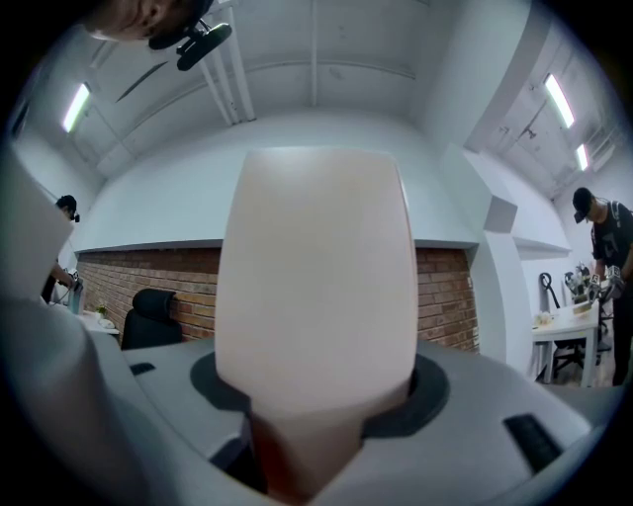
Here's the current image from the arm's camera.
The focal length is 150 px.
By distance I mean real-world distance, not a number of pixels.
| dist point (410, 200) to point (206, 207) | 1.152 m |
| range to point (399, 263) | 0.063 m |
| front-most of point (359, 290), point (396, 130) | point (359, 290) |
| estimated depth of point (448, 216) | 0.693 m |
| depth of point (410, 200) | 0.726 m |
